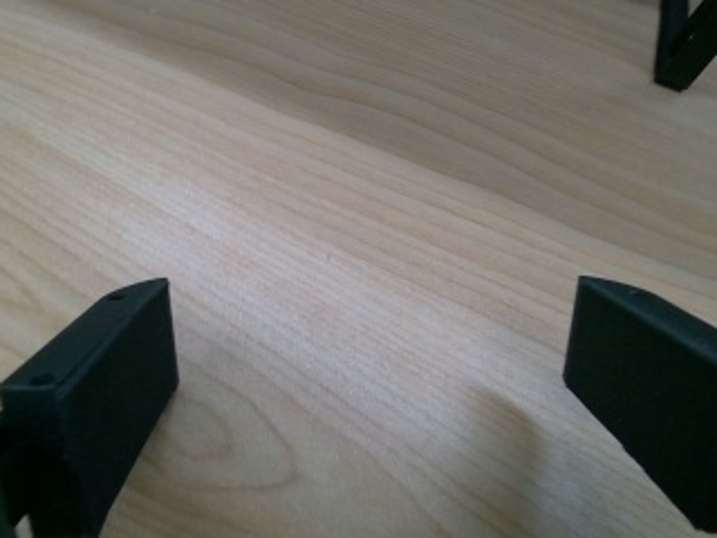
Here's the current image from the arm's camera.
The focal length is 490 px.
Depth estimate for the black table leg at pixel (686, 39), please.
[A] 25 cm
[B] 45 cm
A
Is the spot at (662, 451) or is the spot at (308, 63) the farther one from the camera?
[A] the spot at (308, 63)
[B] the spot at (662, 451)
A
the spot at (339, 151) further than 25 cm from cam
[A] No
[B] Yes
A
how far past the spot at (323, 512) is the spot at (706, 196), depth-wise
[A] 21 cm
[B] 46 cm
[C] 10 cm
C
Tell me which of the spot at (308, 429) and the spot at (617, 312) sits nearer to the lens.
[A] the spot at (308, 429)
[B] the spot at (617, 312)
B
